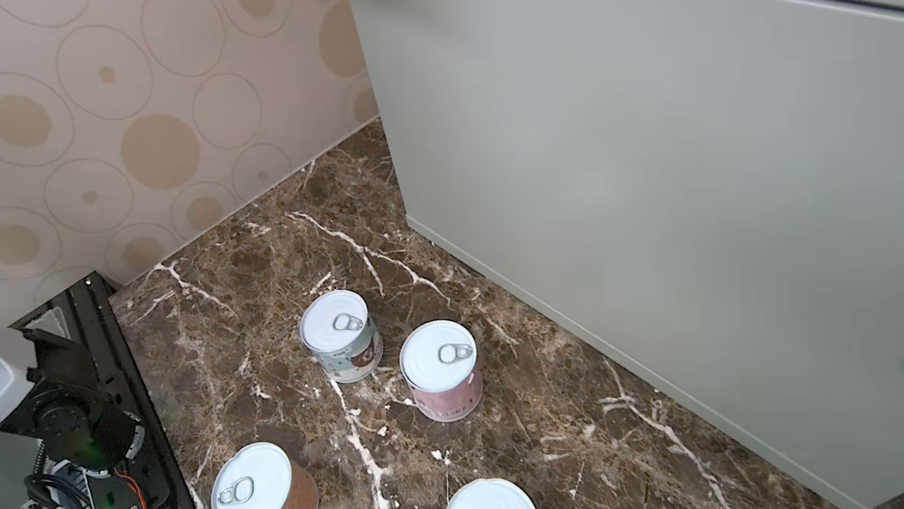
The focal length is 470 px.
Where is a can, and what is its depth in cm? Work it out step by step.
Position in the image: (437, 357)
Edge pixels: (403, 376), (475, 366)
Apparent size = √((475 - 403)² + (376 - 366)²) = 73 px
Actual size ≈ 6.9 cm
Distance from the camera = focal length × actual size / apparent size = 470 × 6.9 / 73 = 44.4 cm
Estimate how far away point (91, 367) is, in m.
0.458
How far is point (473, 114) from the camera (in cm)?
40.1
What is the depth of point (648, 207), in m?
0.328
